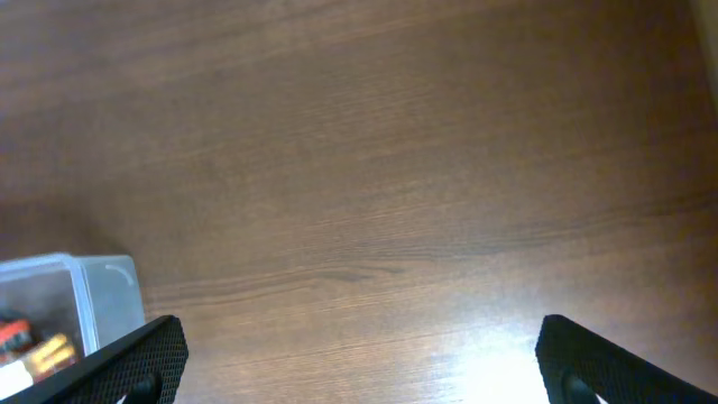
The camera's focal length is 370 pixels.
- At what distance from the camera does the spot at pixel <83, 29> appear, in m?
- approx. 0.446m
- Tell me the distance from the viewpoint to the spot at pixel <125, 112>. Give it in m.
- approx. 0.438m
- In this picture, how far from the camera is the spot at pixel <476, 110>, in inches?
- approx. 16.4in
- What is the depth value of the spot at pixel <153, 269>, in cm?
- approx. 42.7cm
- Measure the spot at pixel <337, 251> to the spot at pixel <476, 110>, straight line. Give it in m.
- approx. 0.228m
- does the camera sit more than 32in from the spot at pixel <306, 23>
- no
